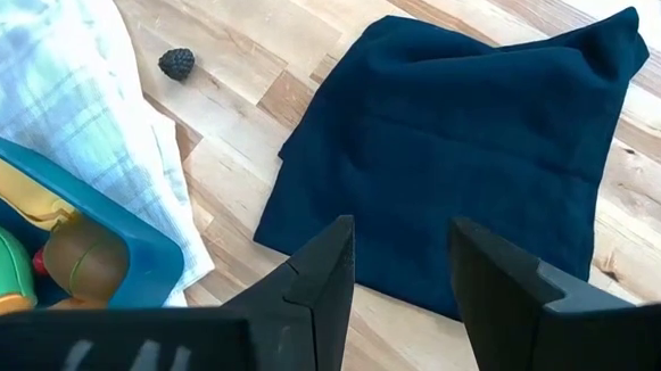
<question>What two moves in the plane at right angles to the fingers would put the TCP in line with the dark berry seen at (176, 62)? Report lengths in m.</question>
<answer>It needs 0.166 meters left and 0.031 meters up.</answer>
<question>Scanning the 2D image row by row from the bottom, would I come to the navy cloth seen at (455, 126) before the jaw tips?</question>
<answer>No.</answer>
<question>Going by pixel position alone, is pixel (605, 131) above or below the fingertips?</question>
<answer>In the photo, pixel (605, 131) is above the fingertips.</answer>
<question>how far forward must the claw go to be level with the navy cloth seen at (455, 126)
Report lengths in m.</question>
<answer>Something like 0.161 meters.</answer>
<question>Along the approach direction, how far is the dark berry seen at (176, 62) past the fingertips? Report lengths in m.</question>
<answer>0.208 meters.</answer>
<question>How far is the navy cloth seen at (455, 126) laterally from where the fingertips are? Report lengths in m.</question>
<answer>0.049 meters right to line up with the navy cloth seen at (455, 126).</answer>
